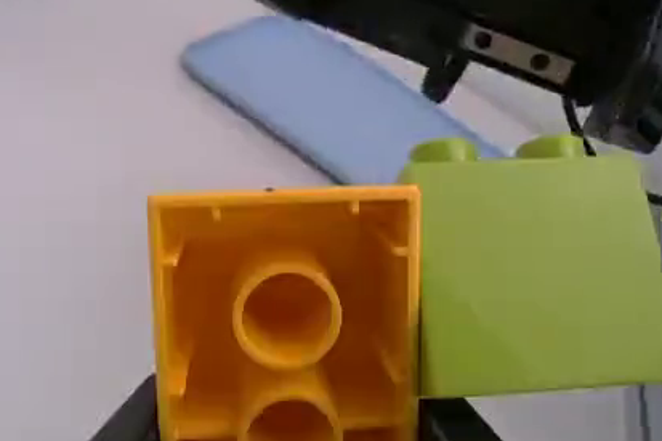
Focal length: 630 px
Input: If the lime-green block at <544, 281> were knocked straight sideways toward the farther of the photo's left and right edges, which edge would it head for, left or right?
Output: Left
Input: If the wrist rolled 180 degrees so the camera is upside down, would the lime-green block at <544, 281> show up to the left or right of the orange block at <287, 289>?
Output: Left
